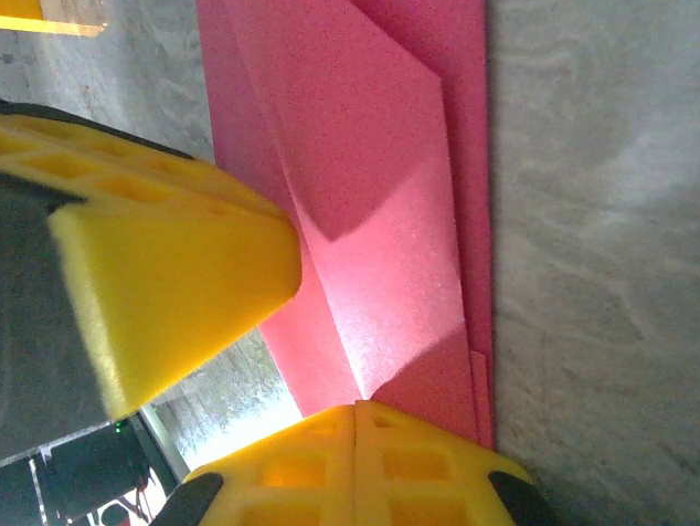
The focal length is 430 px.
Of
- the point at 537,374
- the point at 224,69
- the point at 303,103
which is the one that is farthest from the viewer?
the point at 224,69

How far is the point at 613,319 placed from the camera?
0.051 metres

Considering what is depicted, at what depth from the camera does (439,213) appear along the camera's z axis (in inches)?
2.55

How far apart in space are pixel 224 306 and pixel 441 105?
0.155ft

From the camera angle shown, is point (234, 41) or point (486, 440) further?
point (234, 41)

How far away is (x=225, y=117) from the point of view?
0.385 ft

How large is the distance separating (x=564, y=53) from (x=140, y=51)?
165mm

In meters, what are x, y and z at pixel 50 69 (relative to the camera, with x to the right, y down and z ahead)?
(-0.244, -0.158, 0.348)

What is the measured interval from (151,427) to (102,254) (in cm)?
33.9

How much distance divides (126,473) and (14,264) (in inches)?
15.03

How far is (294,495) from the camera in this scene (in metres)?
0.059

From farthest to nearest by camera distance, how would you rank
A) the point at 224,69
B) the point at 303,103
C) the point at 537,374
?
the point at 224,69
the point at 303,103
the point at 537,374

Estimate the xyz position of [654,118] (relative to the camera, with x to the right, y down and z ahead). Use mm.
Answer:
(31, -15, 44)

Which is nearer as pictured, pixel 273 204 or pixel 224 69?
pixel 273 204

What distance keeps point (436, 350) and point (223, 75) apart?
90 millimetres

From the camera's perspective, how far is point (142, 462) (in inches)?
14.50

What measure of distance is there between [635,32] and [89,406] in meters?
0.087

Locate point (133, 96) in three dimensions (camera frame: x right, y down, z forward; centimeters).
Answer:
(-9.3, -7.1, 18.4)

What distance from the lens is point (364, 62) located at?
0.227 ft

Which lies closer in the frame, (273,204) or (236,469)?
(236,469)

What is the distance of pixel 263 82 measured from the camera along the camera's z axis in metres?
0.096

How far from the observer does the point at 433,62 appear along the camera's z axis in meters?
0.061

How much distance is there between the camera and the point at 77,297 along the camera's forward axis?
0.061 meters
